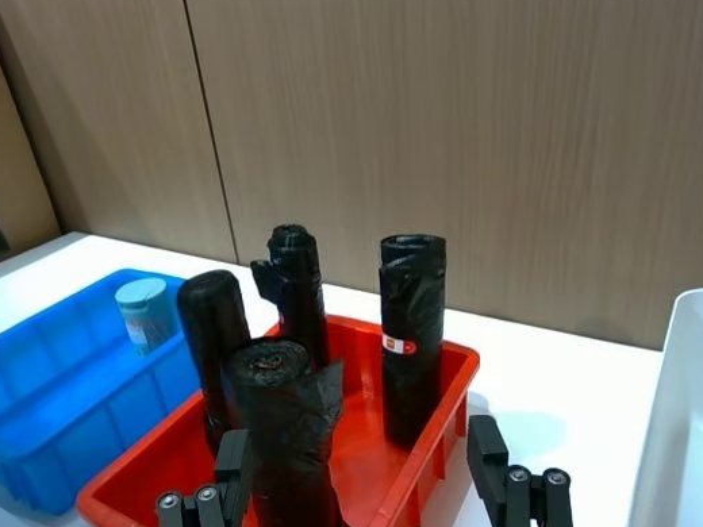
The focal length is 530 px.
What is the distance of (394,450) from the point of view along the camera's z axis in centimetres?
41.0

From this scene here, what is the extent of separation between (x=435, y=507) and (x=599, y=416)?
16.3cm

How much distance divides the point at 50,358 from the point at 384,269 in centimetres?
37.0

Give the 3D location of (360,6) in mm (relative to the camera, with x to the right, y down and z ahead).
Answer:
(8, -243, 504)

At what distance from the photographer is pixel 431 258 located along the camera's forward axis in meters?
0.360

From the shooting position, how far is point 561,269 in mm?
516

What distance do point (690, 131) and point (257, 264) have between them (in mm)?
352

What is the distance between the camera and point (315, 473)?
0.273 m

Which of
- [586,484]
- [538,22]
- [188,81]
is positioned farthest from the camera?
[188,81]

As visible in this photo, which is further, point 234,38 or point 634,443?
point 234,38

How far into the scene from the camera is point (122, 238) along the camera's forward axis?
33.66 inches

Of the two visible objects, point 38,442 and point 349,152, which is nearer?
point 38,442

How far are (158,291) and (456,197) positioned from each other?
1.004 ft

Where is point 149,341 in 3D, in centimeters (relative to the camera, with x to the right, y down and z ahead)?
(-19.7, 7.6, 51.5)

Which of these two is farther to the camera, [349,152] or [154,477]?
[349,152]

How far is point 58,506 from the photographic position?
14.99 inches

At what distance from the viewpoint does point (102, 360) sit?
0.560 meters

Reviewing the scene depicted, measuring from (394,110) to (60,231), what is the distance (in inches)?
26.42

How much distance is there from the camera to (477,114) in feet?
1.610

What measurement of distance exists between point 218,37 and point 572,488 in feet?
1.845

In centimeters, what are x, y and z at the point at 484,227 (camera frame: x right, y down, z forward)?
(13.4, -3.6, 53.7)

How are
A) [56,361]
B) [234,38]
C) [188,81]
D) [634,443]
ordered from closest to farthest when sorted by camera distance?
[634,443], [56,361], [234,38], [188,81]

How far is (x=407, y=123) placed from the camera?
52.9 centimetres
